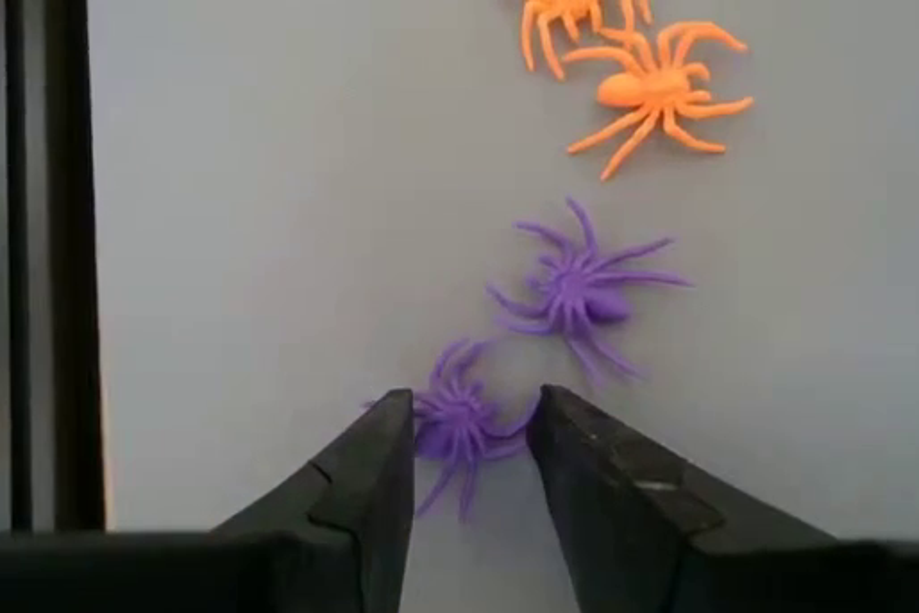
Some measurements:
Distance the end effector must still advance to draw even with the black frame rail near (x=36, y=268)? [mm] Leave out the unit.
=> 26
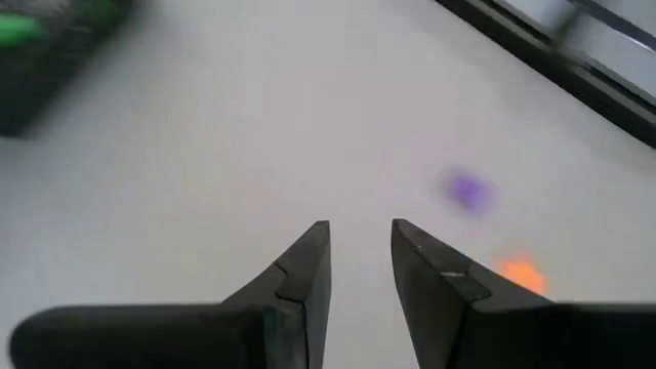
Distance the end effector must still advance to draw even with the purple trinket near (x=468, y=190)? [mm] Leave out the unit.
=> 106
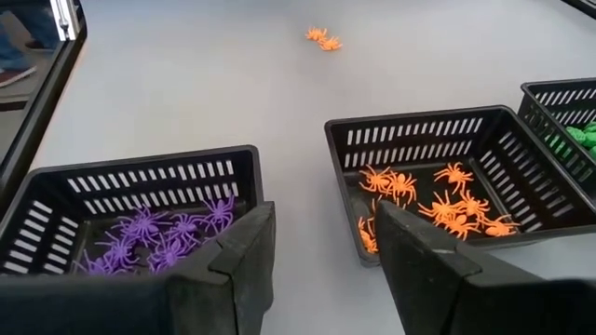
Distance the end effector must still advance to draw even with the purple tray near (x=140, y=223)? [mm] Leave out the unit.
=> 105
